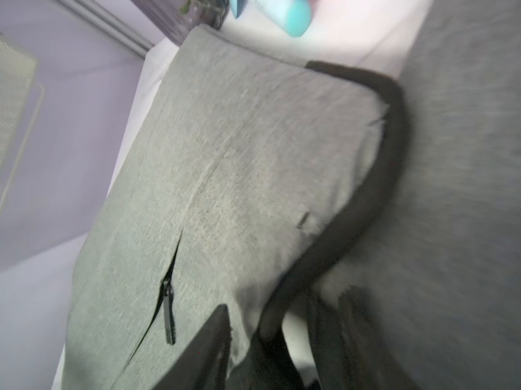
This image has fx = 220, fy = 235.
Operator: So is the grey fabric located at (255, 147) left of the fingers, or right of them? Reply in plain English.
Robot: Relative to the gripper, the grey fabric located at (255, 147) is on the left.
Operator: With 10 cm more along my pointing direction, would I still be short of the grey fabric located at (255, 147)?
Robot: nope
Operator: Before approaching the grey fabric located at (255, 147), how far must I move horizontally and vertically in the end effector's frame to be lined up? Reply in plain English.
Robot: In the gripper's frame, pointing the fingers straight at the grey fabric located at (255, 147) calls for a shift of 1.7 cm left and 5.4 cm up.
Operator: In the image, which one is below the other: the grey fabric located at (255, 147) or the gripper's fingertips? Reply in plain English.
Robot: The gripper's fingertips appear below the grey fabric located at (255, 147) in the image.
